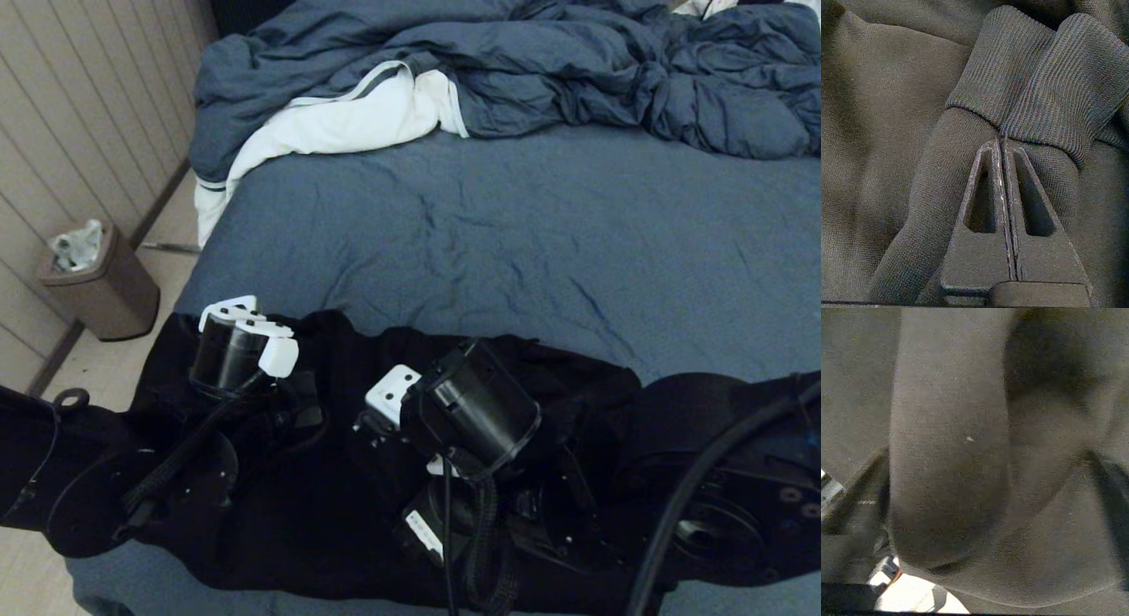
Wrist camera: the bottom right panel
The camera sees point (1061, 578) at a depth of 131 millimeters.
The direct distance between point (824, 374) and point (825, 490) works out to 610 millimeters.
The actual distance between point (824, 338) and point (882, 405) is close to 44 millimeters.
